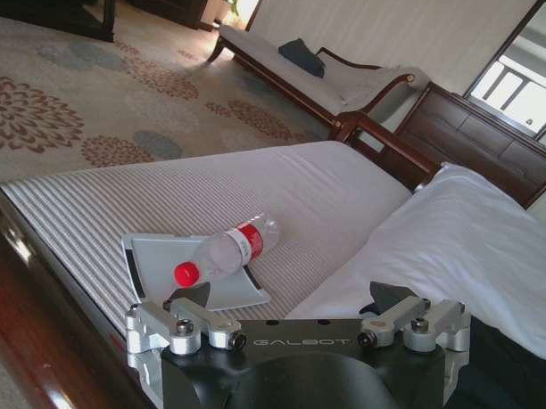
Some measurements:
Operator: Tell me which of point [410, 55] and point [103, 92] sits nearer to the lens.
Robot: Point [103, 92], it seems.
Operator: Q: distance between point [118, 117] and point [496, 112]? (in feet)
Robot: approx 9.6ft
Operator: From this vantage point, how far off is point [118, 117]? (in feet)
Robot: Approximately 5.7ft.
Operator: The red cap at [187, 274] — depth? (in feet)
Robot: That's 1.5ft.
